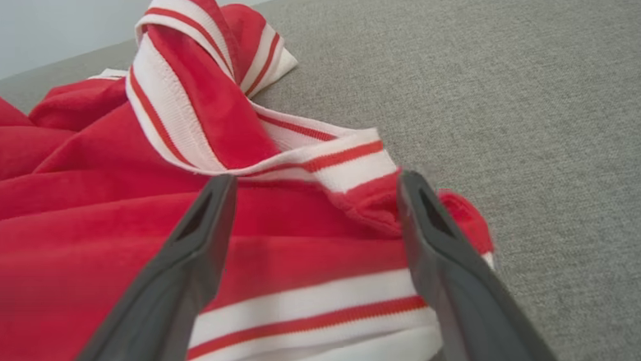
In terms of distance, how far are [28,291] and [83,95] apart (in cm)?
9.0

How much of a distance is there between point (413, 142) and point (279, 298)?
0.283ft

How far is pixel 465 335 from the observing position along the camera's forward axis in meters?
0.069

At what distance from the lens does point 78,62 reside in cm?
34.5

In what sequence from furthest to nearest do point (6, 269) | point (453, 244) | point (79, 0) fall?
point (79, 0), point (6, 269), point (453, 244)

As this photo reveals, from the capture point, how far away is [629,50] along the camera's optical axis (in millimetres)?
175

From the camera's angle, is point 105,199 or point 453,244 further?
point 105,199

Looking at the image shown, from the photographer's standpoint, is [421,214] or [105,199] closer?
[421,214]

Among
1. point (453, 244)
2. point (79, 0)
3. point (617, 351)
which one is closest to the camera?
point (453, 244)

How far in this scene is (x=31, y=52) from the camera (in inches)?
20.26

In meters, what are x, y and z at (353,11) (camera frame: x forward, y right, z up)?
(0.269, 0.024, 0.117)

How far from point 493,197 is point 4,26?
2.010ft

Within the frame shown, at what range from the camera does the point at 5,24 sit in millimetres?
489

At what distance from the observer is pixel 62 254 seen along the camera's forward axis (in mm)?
138

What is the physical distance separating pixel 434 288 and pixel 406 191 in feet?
0.081

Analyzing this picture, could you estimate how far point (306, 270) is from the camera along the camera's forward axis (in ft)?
0.393

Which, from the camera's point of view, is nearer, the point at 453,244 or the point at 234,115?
the point at 453,244

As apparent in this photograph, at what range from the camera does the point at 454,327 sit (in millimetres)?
72

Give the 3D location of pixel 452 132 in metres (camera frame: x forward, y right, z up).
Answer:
(0.167, 0.056, 0.020)

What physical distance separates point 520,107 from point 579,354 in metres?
0.098

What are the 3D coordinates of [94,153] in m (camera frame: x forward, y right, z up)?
(0.165, -0.092, 0.011)

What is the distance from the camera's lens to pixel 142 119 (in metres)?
0.155

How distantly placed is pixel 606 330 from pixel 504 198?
49 mm
